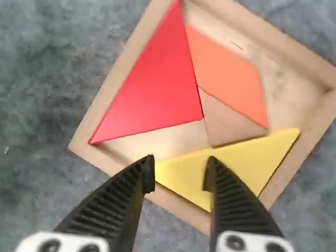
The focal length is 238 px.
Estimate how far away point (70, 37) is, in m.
0.146
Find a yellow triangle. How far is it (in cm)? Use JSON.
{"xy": [236, 160], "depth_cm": 14.1}
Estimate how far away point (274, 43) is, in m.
0.138
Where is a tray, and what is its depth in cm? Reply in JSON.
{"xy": [125, 73], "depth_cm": 14.2}
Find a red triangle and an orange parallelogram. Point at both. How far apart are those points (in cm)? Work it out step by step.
Red triangle: pixel (158, 89), depth ≈ 14.1 cm
Orange parallelogram: pixel (226, 79), depth ≈ 14.1 cm
Gap in the image plane ≈ 4.0 cm
Depth gap = 14.1 - 14.1 = 0.0 cm
Distance = sqrt(gap in the image plane^2 + depth gap^2) = sqrt(4.0^2 + 0.0^2) = 4.0 cm
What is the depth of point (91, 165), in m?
0.156
